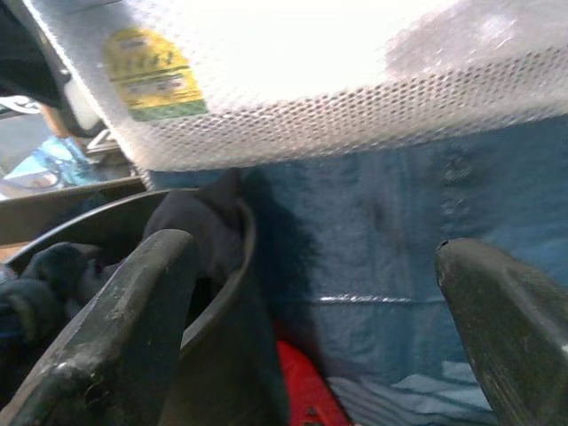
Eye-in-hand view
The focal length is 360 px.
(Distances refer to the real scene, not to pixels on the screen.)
From pixel [243, 162], how far is pixel [43, 305]? A rough figure will do.
21 centimetres
How far away from the viewer does pixel [260, 16] sit? A rough figure will do.
27 centimetres
Estimate the distance between the camera and pixel [214, 246]. A rough figure will do.
27 centimetres
